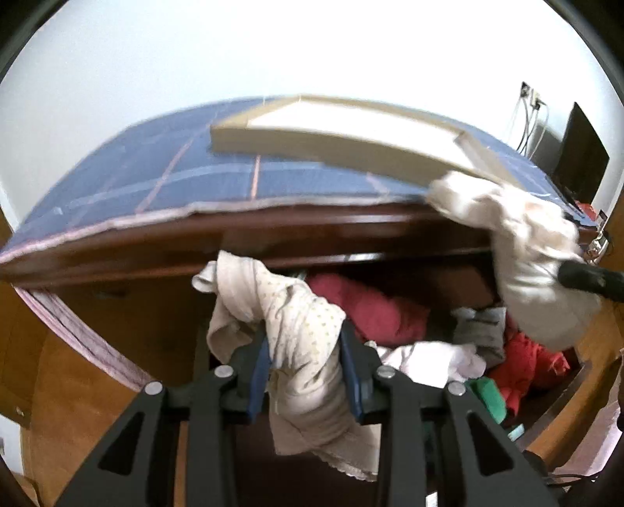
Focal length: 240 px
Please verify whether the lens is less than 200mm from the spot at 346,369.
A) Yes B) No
A)
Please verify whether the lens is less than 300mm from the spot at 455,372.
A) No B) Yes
B)
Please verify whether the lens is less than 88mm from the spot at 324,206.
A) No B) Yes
A)
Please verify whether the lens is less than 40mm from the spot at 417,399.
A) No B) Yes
A)
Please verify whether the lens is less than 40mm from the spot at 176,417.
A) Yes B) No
B)
